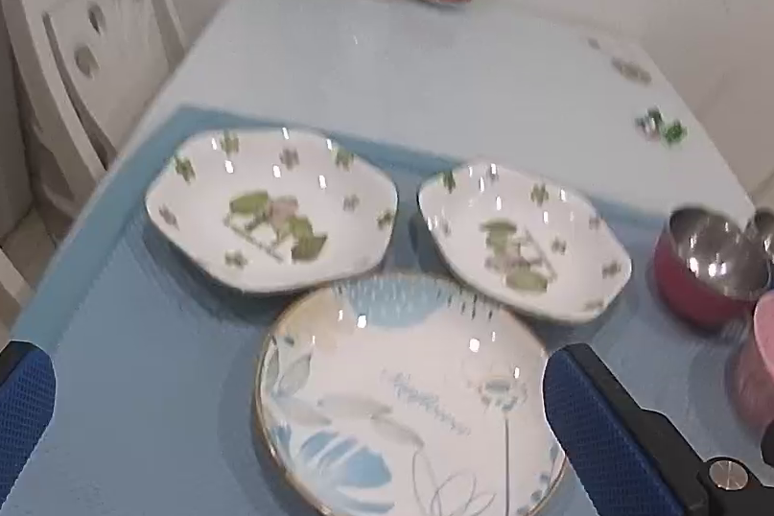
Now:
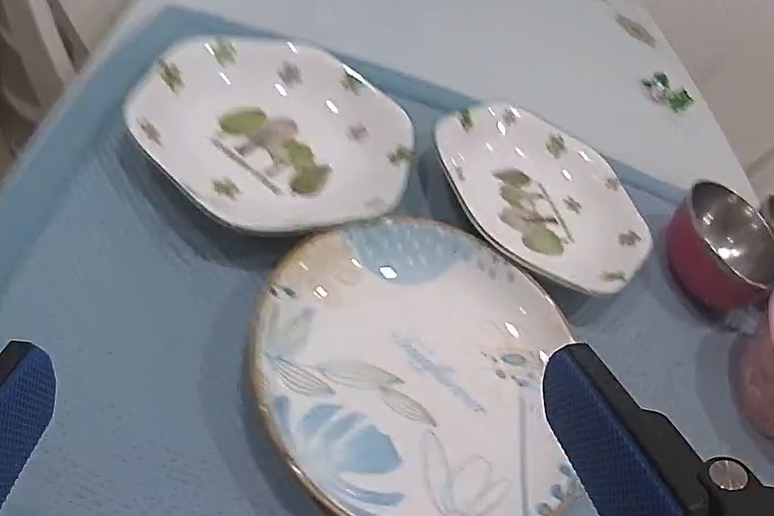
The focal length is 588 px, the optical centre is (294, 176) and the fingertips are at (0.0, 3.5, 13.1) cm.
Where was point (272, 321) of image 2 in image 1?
[273, 366]
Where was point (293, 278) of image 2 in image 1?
[293, 329]
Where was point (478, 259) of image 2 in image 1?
[459, 302]
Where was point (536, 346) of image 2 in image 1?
[519, 373]
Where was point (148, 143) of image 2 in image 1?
[166, 227]
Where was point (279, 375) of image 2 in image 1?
[281, 409]
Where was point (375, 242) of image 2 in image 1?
[364, 294]
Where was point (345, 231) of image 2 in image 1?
[338, 287]
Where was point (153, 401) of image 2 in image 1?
[176, 436]
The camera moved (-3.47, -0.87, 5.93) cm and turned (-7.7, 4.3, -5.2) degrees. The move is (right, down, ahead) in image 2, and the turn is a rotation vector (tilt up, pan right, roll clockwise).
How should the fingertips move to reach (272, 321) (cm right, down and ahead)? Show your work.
In image 1: (273, 366)
Lens distortion: small
Corrected for the turn = (273, 366) rotated by (7.7, -4.3, 5.2) degrees = (217, 278)
Parallax in x = 217 − 272 = -55 px
Pixels from centre = 217 − 294 = -77 px
Depth = (focal length × move right − pixels from centre × move ahead) ÷ parallax = (588 × (-3.47) − (-77) × 5.93) ÷ (-55) = (-2040.36 − (-456.61)) ÷ (-55) = -1583.75 ÷ (-55) = 28.8 cm
Right of the camera = (x − centre x) × depth ÷ focal length = (272 − 294) × 28.8 ÷ 588 = -1.1 cm
Down from the camera = (y − centre y) × depth ÷ focal length = (321 − 176) × 28.8 ÷ 588 = 7.1 cm
Offset = (right, down, depth) − fingertips = (-1.1, 7.1, 28.8) − (0.0, 3.5, 13.1) = (-1.1, 3.6, 15.7) cm
Between the fingers? no
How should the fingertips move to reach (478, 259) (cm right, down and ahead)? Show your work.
In image 1: (459, 302)
Lens distortion: small
Corrected for the turn = (459, 302) rotated by (7.7, -4.3, 5.2) degrees = (401, 232)
Parallax in x = 401 − 478 = -77 px
Pixels from centre = 401 − 294 = 107 px
Depth = (focal length × move right − pixels from centre × move ahead) ÷ parallax = (588 × (-3.47) − 107 × 5.93) ÷ (-77) = (-2040.36 − 634.51) ÷ (-77) = -2674.87 ÷ (-77) = 34.7 cm
Right of the camera ≈ 11.3 cm
Down from the camera ≈ 5.1 cm
Offset = (right, down, depth) − fingertips = (11.3, 5.1, 34.7) − (0.0, 3.5, 13.1) = (11.3, 1.6, 21.6) cm
Between the fingers? no
